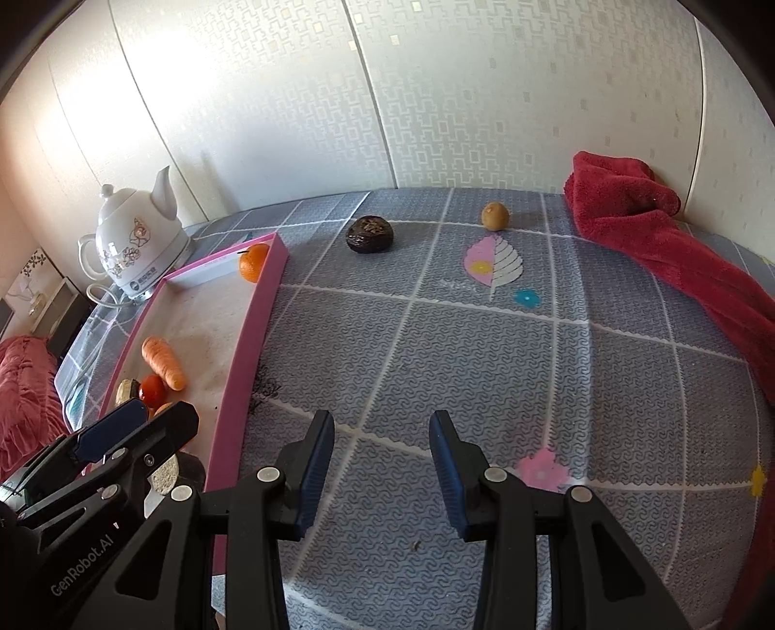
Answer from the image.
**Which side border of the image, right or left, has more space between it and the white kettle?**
right

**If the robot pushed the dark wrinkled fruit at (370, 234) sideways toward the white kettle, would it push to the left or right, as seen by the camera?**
left

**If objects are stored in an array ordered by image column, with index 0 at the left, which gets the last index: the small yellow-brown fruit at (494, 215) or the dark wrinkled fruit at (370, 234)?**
the small yellow-brown fruit

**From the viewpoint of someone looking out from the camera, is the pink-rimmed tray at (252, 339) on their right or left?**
left

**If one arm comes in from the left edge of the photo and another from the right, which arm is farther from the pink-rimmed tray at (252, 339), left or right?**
right

